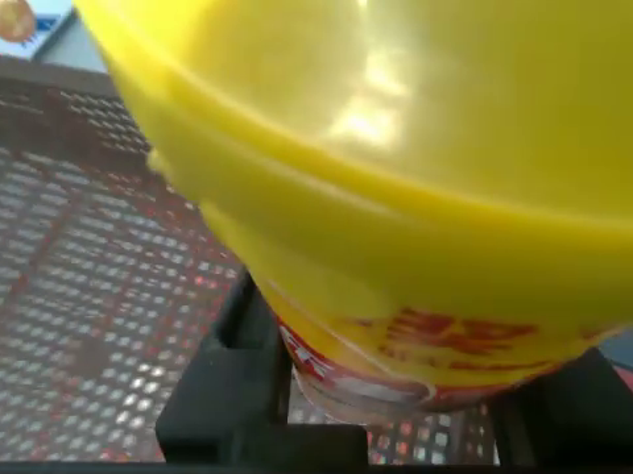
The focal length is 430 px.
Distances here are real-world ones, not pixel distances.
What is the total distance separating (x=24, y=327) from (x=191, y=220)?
0.139 m

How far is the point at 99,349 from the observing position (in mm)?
310

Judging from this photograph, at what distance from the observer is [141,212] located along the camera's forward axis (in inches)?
13.40

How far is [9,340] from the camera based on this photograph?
320 mm

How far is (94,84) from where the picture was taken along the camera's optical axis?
0.971ft

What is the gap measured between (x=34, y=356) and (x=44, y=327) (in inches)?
0.79

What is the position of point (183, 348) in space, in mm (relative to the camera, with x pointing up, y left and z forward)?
(-75, 89, 300)

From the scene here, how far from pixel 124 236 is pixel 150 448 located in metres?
0.151

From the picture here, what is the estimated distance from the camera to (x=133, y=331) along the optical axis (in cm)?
31.1

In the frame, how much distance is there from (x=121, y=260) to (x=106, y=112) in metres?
0.105

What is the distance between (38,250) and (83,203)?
47mm

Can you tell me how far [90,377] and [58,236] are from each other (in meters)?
0.112

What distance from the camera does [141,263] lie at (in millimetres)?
328

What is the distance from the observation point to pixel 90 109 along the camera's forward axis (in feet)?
1.029

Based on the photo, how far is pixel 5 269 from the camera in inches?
13.32

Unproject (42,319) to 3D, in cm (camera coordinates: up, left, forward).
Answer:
(-5.9, 19.5, 32.3)

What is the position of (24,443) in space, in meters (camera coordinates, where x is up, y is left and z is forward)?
(-0.135, 0.190, 0.296)

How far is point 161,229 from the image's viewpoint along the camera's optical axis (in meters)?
0.333
